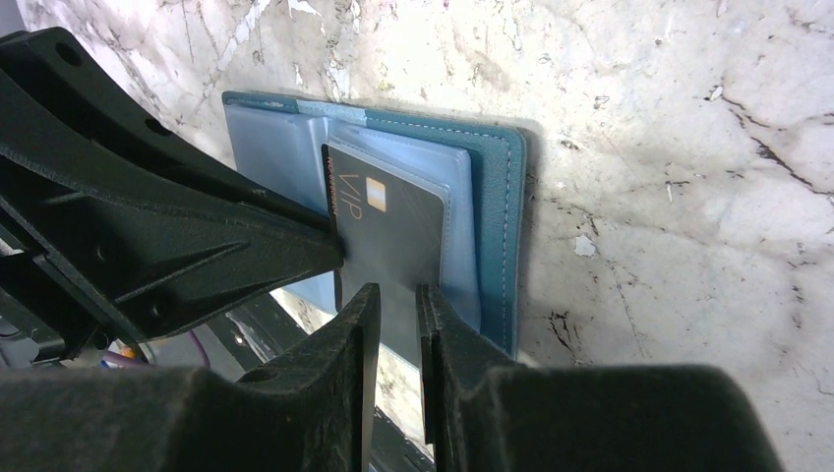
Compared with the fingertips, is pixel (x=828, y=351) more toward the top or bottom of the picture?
bottom
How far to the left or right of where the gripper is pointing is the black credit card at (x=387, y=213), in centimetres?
left: 0.5 cm
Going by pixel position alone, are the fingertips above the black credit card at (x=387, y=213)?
no
